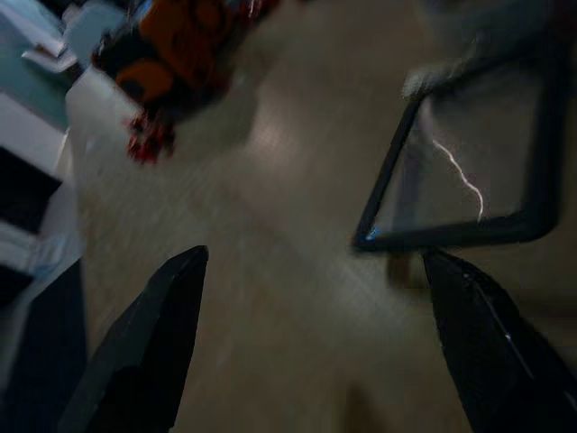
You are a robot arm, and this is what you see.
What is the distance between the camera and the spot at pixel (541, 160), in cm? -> That's 12.7 centimetres.
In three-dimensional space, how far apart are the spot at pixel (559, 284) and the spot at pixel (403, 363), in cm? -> Somewhere around 5.4 centimetres.
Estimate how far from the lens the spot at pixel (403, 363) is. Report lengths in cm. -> I'd say 12.0 centimetres.
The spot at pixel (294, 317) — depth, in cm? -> 15.5 centimetres, roughly.
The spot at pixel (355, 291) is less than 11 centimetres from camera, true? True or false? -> False
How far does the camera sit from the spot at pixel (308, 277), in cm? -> The depth is 16.2 centimetres.
